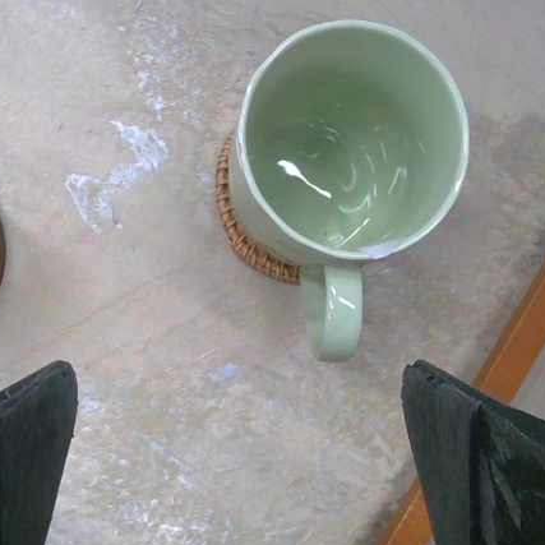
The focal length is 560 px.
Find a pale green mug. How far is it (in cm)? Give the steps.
Pixel: (351, 128)
Edges: (264, 272), (418, 42)
Span in pixels = sqrt((418 - 264)^2 + (272 - 42)^2) = 277 px
Real span ≈ 12.8 cm
Distance from the camera = focal length * real span / span in pixels = 560 * 12.8 / 277 = 25.9 cm
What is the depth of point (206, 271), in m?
0.292
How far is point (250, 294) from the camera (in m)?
0.294
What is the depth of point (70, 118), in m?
0.284
